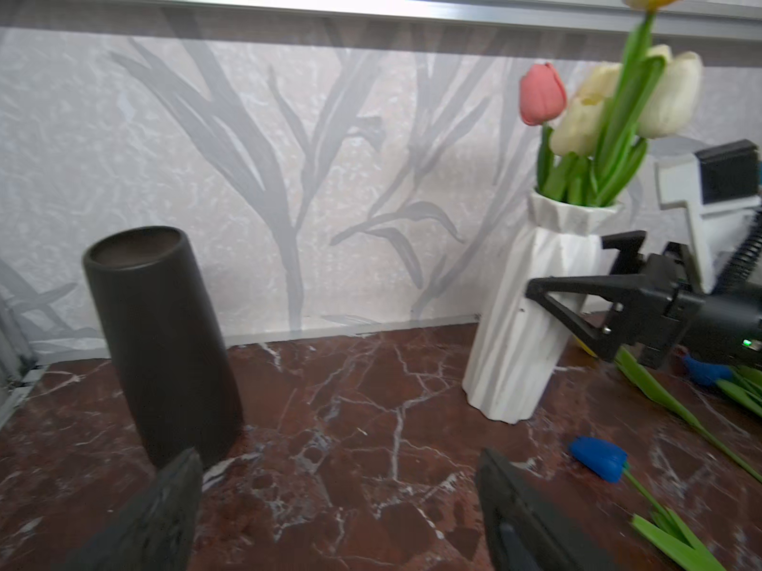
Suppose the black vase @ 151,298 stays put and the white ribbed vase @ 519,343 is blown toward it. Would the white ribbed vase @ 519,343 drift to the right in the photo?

no

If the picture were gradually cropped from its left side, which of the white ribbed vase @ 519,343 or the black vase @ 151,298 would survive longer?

the white ribbed vase

